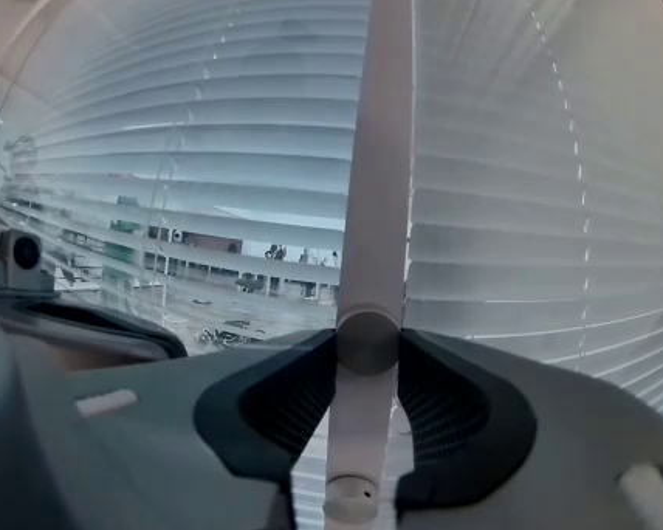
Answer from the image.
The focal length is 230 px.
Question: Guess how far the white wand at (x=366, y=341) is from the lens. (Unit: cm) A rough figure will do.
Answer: 11 cm.

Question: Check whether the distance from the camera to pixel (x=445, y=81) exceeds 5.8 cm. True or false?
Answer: True.

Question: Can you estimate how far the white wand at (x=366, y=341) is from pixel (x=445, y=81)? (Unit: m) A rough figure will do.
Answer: 0.18 m.

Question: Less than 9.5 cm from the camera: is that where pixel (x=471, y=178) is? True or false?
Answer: False.

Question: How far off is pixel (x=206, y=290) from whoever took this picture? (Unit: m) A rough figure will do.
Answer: 0.17 m.

